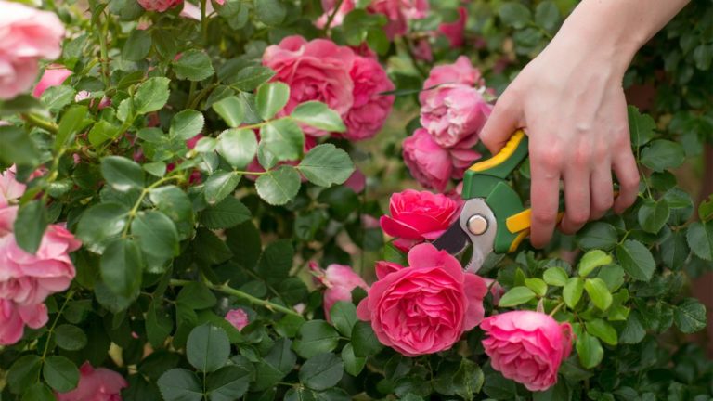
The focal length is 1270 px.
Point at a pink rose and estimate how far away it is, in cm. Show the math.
Position in the image: (424, 303)
Endpoints: (361, 319), (482, 280)
Span in pixels = sqrt((482 - 361)^2 + (319 - 280)^2) = 127 px
True span ≈ 9.5 cm
Distance from the camera = focal length * true span / span in pixels = 1270 * 9.5 / 127 = 95.0 cm
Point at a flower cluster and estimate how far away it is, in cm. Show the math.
Position in the image: (447, 124)
Endpoints: (429, 187), (466, 58)
Span in pixels = sqrt((466 - 429)^2 + (187 - 58)^2) = 134 px
True span ≈ 11.7 cm
Distance from the camera = focal length * true span / span in pixels = 1270 * 11.7 / 134 = 110.9 cm
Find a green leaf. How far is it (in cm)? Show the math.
Position in the image: (155, 239)
Endpoints: (148, 212), (163, 272)
Span in pixels = sqrt((163 - 148)^2 + (272 - 212)^2) = 62 px
True span ≈ 4.2 cm
Distance from the camera = focal length * true span / span in pixels = 1270 * 4.2 / 62 = 86.0 cm
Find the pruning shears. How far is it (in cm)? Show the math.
Position in the image: (491, 208)
Endpoints: (467, 269), (519, 130)
Span in pixels = sqrt((519 - 467)^2 + (269 - 130)^2) = 148 px
True span ≈ 11.5 cm
Distance from the camera = focal length * true span / span in pixels = 1270 * 11.5 / 148 = 98.7 cm
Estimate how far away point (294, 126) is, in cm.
88.0
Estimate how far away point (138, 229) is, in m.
0.849
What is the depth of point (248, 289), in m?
1.073
